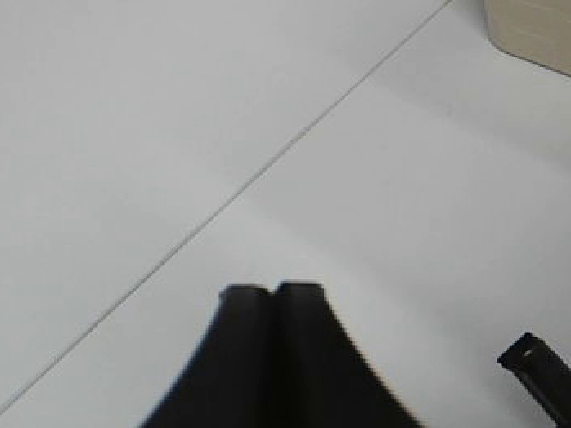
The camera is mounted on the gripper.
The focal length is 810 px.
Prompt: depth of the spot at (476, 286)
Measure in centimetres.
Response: 57.1

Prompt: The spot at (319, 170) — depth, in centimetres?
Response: 65.7

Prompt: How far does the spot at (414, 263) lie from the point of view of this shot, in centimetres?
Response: 59.1

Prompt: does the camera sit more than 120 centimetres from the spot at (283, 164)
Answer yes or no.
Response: no

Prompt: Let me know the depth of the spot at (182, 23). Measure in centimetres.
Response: 80.1

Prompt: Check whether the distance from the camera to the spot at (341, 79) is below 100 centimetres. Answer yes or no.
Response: yes

